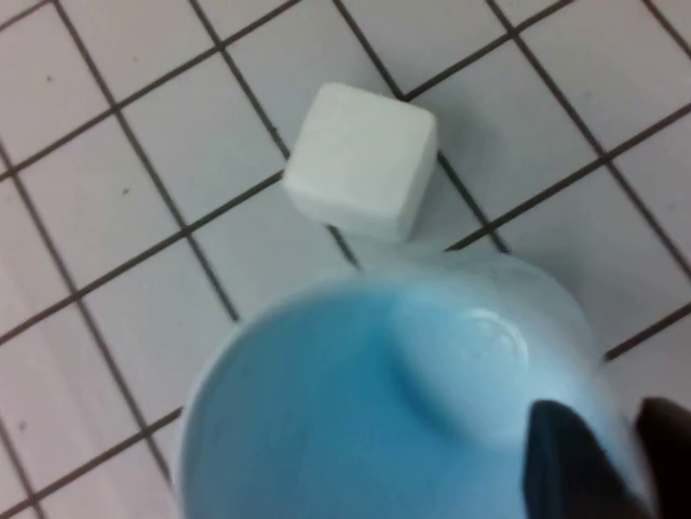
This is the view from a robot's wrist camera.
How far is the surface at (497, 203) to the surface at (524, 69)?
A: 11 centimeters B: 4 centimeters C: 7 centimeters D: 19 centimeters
B
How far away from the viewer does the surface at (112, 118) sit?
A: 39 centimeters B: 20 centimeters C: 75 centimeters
B
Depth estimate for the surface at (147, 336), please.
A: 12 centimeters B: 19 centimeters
B
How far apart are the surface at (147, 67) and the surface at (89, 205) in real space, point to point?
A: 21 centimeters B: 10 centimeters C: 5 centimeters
C
